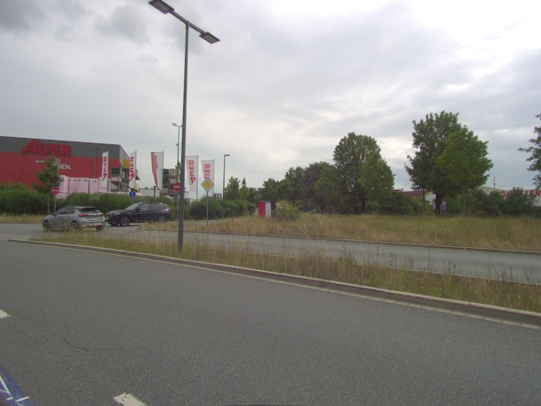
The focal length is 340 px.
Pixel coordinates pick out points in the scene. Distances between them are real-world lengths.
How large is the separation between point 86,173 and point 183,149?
52.1 meters

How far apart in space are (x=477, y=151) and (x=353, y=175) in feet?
75.4

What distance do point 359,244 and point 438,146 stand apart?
28.3 meters

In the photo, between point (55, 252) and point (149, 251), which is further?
point (55, 252)

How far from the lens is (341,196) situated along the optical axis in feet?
176

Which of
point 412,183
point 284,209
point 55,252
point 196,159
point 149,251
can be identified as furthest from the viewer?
point 412,183

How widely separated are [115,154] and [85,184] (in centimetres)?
704

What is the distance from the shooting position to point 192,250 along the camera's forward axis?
31.8 feet

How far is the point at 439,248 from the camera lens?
432 inches

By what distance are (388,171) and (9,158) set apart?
181 ft

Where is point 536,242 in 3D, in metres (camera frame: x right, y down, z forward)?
(7.68, 1.12, 9.92)

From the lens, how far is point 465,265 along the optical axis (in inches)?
330

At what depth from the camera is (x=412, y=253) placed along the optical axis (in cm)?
1023

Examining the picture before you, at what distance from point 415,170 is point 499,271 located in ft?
105

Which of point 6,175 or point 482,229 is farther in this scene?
point 6,175

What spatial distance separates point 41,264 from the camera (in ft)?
27.1

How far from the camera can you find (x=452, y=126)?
3610 cm

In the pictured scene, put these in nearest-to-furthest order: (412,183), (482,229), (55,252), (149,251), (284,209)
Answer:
(149,251) → (55,252) → (482,229) → (284,209) → (412,183)

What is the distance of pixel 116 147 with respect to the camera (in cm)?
5559

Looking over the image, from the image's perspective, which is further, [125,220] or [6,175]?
[6,175]

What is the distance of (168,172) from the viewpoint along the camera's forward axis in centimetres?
4655

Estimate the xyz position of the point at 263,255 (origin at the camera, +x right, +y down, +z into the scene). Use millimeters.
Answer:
(-223, 1543, 10171)

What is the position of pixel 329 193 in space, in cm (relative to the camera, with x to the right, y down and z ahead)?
(858, -136, 4945)
